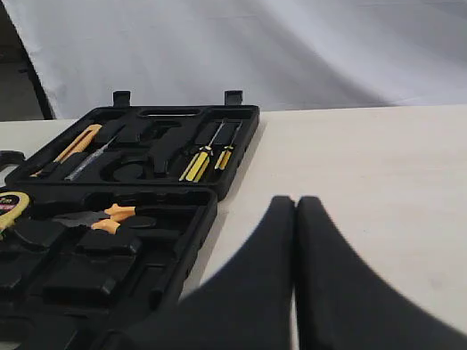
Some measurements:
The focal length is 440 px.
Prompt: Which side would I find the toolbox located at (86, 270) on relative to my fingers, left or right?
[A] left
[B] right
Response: A

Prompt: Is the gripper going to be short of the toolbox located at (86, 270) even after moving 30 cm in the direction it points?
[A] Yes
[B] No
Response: B

